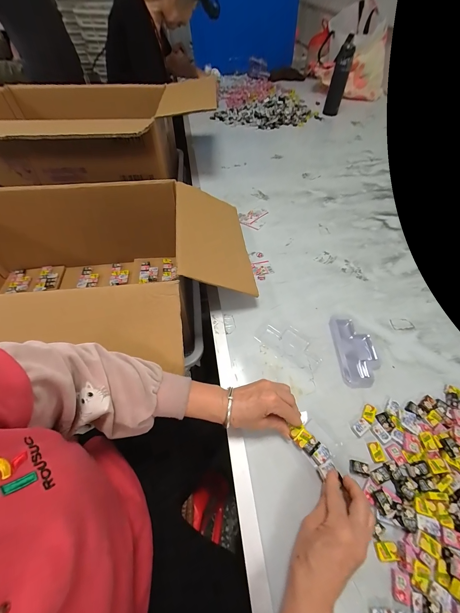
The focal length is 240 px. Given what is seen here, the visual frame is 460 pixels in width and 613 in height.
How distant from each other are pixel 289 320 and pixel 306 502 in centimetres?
29.8

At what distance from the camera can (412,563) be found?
28.3 centimetres

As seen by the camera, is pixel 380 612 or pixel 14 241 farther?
pixel 14 241

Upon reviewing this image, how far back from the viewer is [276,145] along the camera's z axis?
979 mm

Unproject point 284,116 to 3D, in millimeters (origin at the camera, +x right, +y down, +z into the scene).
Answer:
(251, -864, 1122)

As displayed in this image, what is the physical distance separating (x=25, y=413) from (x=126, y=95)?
1.042 metres

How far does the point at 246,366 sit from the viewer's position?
443mm

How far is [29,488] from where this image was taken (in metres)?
0.175

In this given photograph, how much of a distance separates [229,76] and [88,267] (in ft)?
5.209

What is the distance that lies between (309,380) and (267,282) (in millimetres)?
236

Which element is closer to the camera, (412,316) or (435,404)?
(435,404)

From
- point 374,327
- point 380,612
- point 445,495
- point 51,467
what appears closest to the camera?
point 51,467

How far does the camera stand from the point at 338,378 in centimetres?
42.6

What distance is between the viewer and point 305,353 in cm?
45.4

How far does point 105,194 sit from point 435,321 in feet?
2.611

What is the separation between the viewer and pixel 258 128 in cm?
107.9

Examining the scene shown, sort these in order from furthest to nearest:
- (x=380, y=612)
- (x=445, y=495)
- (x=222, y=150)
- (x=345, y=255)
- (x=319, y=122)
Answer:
(x=319, y=122)
(x=222, y=150)
(x=345, y=255)
(x=445, y=495)
(x=380, y=612)

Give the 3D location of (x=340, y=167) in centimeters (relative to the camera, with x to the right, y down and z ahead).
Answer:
(39.8, -49.3, 87.2)

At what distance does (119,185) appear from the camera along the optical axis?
591 mm

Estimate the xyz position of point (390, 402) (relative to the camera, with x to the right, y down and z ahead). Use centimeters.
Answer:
(27.0, 16.2, 39.7)

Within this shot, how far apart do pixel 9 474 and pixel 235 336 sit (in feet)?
1.166

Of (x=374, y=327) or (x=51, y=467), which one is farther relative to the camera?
(x=374, y=327)

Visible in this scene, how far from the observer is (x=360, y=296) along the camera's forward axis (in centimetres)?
53.5
